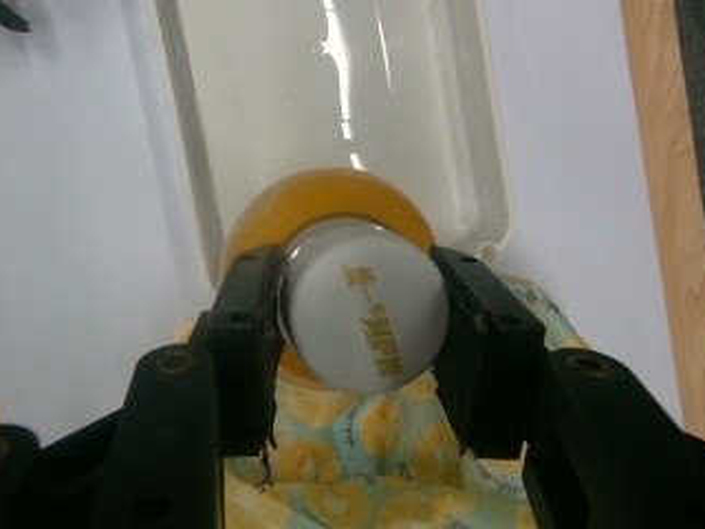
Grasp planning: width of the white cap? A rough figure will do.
32 mm

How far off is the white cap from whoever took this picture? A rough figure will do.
90 mm

